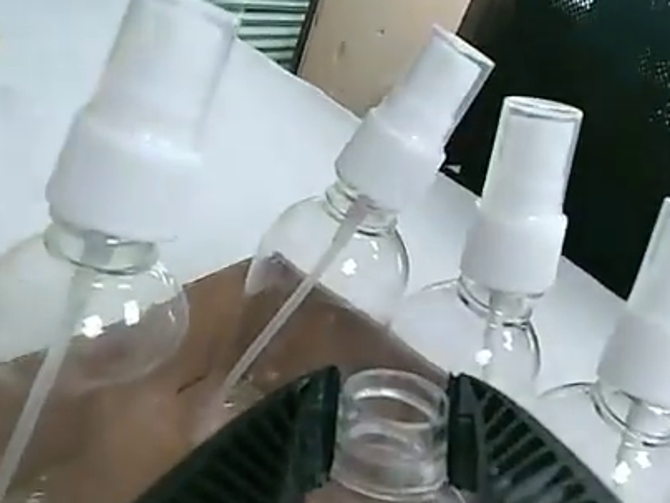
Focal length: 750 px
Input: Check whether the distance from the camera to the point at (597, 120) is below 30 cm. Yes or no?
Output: no
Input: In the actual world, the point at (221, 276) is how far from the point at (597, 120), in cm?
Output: 39.8
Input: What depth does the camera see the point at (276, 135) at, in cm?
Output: 41.9
